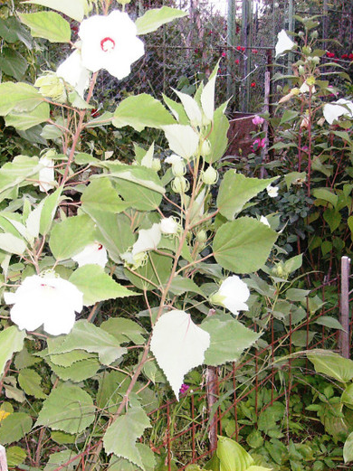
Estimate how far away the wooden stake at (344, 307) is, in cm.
173.3
